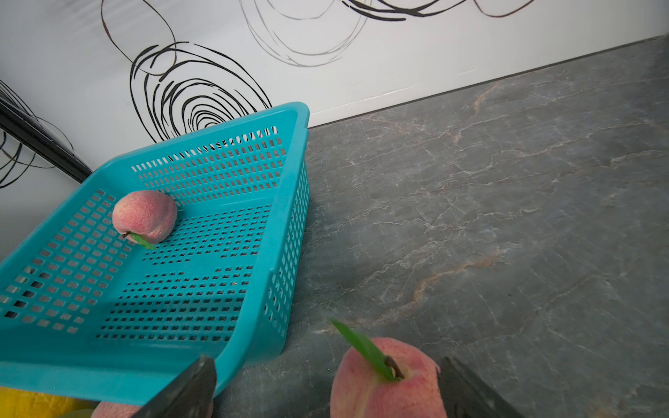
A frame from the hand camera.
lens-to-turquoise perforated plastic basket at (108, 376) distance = 0.129 m
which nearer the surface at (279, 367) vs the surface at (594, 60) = The surface at (279, 367)
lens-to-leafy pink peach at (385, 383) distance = 0.123 m
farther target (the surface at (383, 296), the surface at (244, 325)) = The surface at (383, 296)
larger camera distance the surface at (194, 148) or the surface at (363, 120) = The surface at (363, 120)
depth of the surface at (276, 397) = 0.192 m
